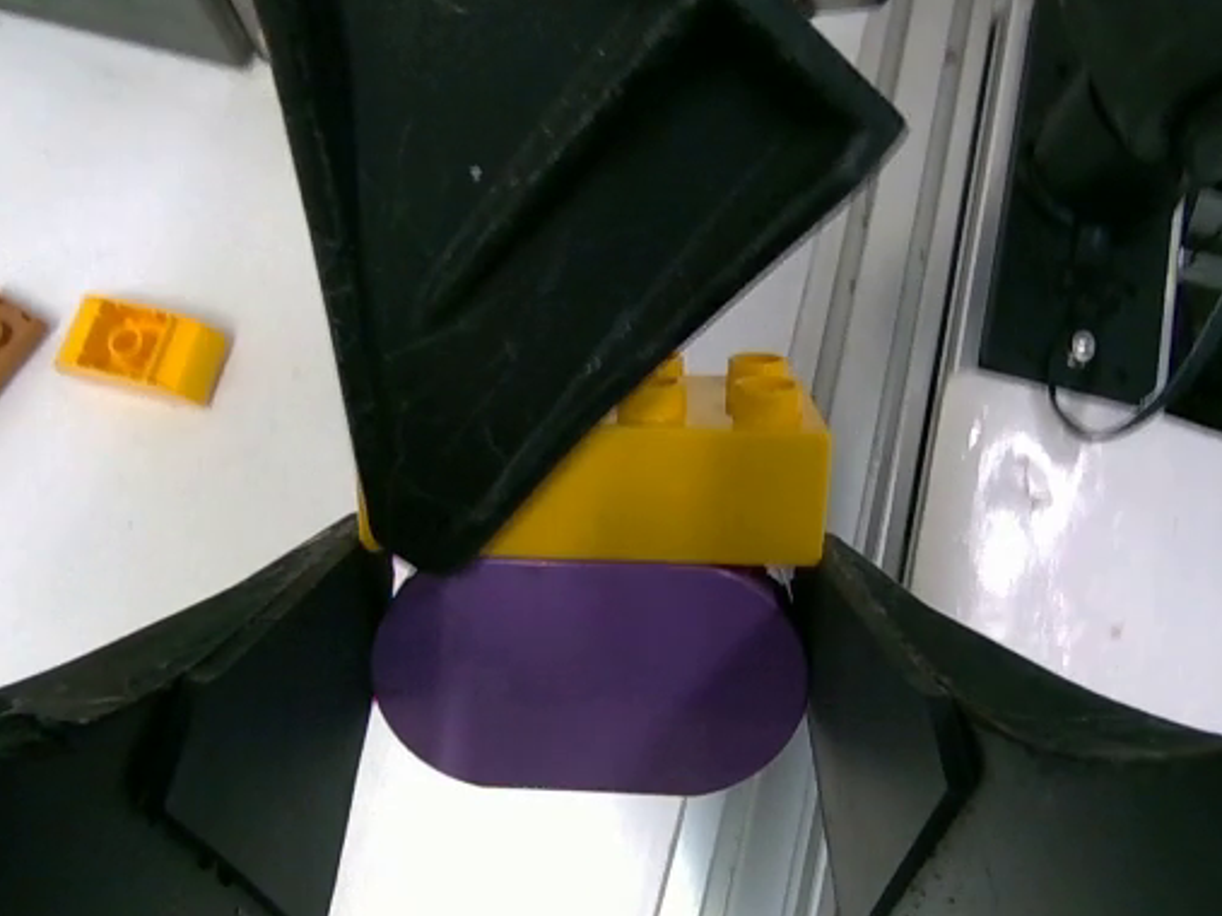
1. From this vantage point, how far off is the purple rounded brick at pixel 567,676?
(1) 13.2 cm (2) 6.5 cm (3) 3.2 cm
(1) 13.2 cm
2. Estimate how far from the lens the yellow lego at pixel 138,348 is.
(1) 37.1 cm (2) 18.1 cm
(1) 37.1 cm
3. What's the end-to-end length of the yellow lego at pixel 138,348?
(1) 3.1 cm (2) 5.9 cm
(2) 5.9 cm
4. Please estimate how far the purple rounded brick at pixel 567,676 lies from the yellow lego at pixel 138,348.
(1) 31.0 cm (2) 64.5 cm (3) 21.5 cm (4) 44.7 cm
(1) 31.0 cm
